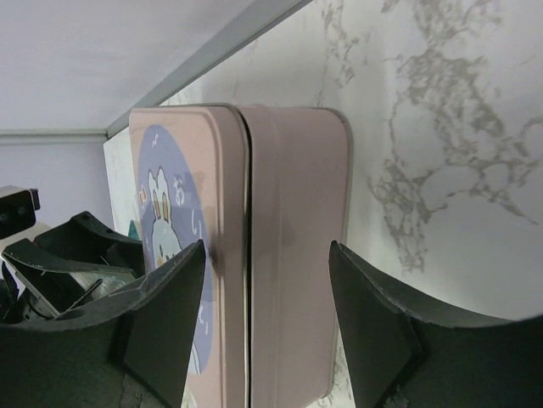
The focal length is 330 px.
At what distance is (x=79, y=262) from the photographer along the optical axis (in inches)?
11.54

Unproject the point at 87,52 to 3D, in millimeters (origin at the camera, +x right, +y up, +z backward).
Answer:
(-176, 147, -316)

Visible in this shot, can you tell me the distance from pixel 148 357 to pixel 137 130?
202 mm

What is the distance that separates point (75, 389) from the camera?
57mm

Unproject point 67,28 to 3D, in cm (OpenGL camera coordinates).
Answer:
(-16.1, 14.0, -26.0)

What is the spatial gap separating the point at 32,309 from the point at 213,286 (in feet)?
0.93

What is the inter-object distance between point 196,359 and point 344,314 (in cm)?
11.7

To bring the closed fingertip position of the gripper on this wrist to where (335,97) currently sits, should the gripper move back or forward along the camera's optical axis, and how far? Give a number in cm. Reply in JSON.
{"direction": "forward", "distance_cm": 2.3}

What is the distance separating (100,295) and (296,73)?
0.24 m

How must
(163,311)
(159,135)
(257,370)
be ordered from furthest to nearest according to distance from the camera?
1. (159,135)
2. (257,370)
3. (163,311)

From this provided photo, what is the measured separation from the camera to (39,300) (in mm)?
322

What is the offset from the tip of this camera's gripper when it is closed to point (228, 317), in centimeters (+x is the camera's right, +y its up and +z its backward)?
(-1.7, -3.0, 0.0)

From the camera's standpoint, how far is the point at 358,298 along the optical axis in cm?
10.1

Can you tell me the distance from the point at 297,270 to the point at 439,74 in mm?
105

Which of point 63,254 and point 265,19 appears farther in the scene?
point 63,254

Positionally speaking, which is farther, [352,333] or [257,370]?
[257,370]

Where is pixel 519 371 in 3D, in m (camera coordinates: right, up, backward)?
(0.031, -0.021, -0.041)

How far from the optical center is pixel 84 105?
1.766ft

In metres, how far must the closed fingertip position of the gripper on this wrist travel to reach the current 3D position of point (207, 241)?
0.03

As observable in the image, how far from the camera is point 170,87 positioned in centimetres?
38.5

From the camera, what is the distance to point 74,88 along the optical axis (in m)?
0.44

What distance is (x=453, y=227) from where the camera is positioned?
0.429 ft

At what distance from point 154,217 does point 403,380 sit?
20.5cm

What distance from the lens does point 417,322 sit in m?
0.06

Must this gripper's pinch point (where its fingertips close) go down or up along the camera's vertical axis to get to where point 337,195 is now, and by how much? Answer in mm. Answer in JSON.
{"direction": "up", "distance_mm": 25}

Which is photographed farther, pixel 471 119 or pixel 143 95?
pixel 143 95

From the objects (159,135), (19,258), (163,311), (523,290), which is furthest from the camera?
(19,258)
